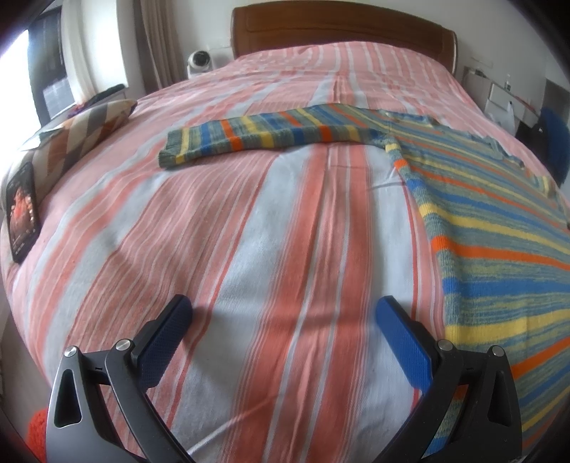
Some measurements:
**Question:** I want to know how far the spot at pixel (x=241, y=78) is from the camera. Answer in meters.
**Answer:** It's 0.571 meters away.

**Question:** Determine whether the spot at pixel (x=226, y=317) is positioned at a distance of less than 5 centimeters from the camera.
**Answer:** No

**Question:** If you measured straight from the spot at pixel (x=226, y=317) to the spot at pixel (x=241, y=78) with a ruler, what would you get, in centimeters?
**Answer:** About 72.8 centimeters.

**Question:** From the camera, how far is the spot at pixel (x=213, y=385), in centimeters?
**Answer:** Looks like 7.3 centimeters.

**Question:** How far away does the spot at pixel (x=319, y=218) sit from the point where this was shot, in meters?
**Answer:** Somewhere near 0.136 meters.

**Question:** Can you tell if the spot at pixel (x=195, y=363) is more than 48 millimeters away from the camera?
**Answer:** Yes

